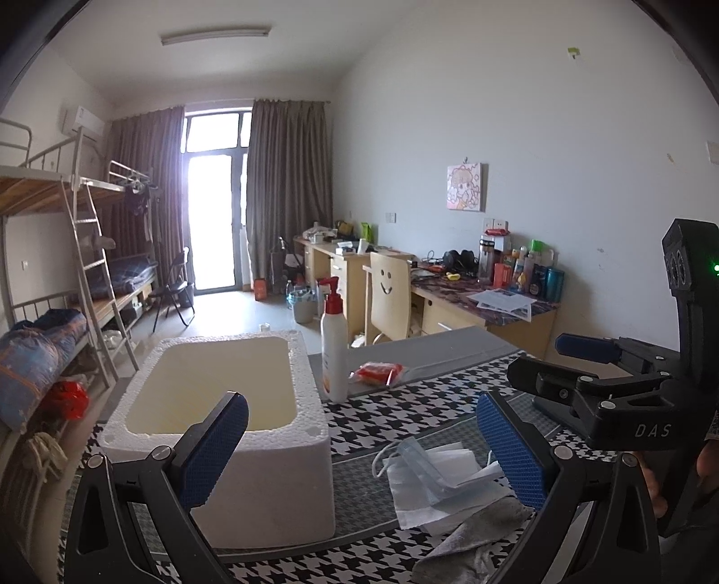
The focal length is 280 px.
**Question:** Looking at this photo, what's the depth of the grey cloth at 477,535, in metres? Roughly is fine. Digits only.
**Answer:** 0.19

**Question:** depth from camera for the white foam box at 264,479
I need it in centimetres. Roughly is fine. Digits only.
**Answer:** 15

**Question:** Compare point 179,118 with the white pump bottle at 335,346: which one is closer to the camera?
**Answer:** white pump bottle at 335,346

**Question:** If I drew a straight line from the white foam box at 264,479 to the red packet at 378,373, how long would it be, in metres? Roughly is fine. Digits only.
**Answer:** 0.35

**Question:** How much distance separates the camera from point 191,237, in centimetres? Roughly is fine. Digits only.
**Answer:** 319

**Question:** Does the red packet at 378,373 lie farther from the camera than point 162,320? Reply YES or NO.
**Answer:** NO

